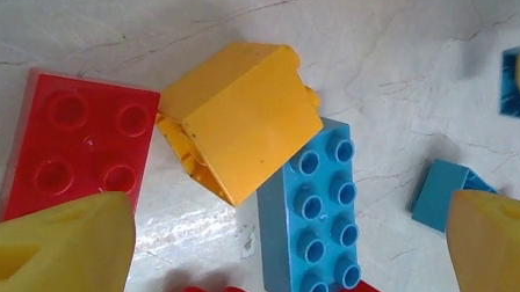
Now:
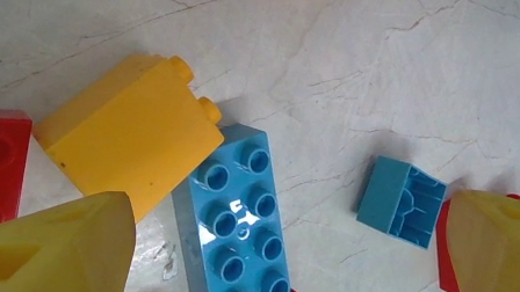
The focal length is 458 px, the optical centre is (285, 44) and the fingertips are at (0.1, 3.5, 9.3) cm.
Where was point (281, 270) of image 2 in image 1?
[351, 258]
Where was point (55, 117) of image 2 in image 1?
[169, 94]
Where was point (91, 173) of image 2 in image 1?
[215, 145]
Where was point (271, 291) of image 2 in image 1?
[344, 276]
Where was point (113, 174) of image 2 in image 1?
[232, 148]
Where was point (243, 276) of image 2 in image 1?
[323, 258]
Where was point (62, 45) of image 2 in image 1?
[176, 27]
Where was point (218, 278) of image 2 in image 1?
[300, 259]
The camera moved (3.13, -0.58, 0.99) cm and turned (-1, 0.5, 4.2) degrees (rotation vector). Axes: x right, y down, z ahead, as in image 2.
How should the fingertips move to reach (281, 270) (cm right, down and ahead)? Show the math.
In image 1: (351, 258)
Lens distortion: small
Without the rotation = (351, 258) rotated by (1, -0.5, -4.2) degrees = (361, 243)
Disparity in x = 361 - 281 = 80 px
Pixels from centre = 361 - 285 = 76 px
Depth = (focal length * move right - pixels from centre * move ahead) / disparity = (458 * 3.13 - 76 * 0.99) / 80 = (1433.54 - 75.24) / 80 = 1358.3 / 80 = 17.0 cm
Right of the camera = (x - centre x) * depth / focal length = (281 - 285) * 17.0 / 458 = -0.1 cm
Down from the camera = (y - centre y) * depth / focal length = (270 - 44) * 17.0 / 458 = 8.4 cm
Offset = (right, down, depth) - fingertips = (-0.1, 8.4, 17.0) - (0.1, 3.5, 9.3) = (-0.2, 4.9, 7.7) cm
If I closed now, would that point be between the fingertips? no
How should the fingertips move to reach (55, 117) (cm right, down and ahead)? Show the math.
In image 1: (169, 94)
Lens distortion: small
Without the rotation = (169, 94) rotated by (1, -0.5, -4.2) degrees = (169, 95)
Disparity in x = 169 - 55 = 114 px
Pixels from centre = 169 - 285 = -116 px
Depth = (focal length * move right - pixels from centre * move ahead) / disparity = (458 * 3.13 - (-116) * 0.99) / 114 = (1433.54 - (-114.84)) / 114 = 1548.38 / 114 = 13.6 cm
Right of the camera = (x - centre x) * depth / focal length = (55 - 285) * 13.6 / 458 = -6.8 cm
Down from the camera = (y - centre y) * depth / focal length = (117 - 44) * 13.6 / 458 = 2.2 cm
Offset = (right, down, depth) - fingertips = (-6.8, 2.2, 13.6) - (0.1, 3.5, 9.3) = (-6.9, -1.3, 4.3) cm
If I closed now, would that point be between the fingertips? no
